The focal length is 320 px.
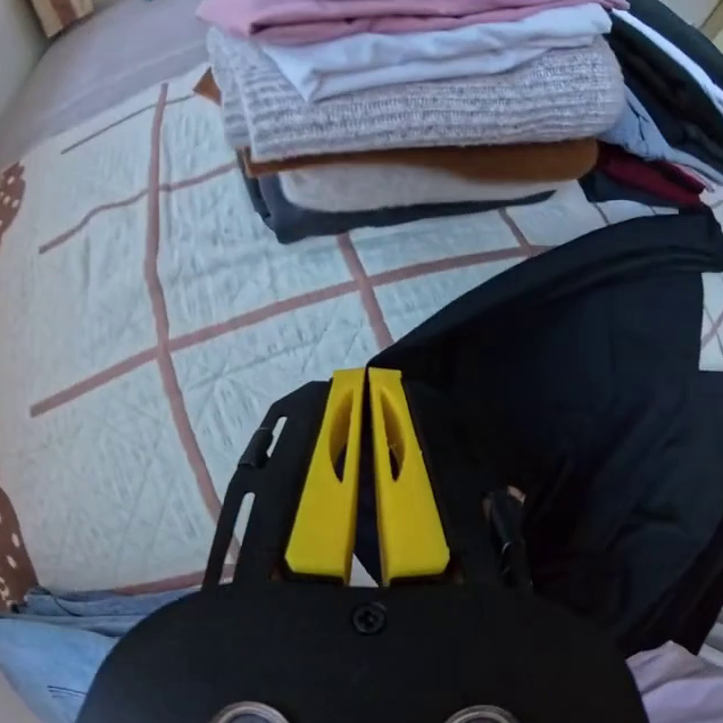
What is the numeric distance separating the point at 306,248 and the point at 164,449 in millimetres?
270

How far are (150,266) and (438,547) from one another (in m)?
0.41

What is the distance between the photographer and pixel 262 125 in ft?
0.53

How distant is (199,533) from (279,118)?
36.6 centimetres

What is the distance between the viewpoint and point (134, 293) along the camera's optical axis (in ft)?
1.04

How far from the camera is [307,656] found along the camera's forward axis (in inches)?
1.52

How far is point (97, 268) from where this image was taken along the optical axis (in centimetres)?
31.7

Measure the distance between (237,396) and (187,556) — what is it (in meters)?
0.18

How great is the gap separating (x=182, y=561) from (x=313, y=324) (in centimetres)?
29.2

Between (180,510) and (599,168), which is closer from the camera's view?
(180,510)

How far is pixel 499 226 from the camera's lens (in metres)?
0.39

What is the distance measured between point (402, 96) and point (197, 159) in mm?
332

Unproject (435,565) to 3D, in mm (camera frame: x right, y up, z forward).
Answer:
(16, -44, 59)

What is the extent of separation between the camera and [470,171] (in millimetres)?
287

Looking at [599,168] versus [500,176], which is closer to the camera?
[500,176]

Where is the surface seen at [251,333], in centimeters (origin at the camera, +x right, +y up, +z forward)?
(-11.5, 3.0, 32.2)

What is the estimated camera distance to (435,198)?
334 mm

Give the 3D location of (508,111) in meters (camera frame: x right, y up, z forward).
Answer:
(0.125, 0.211, 0.204)

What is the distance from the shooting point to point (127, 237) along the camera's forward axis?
1.080 feet

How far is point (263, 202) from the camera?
1.057 ft
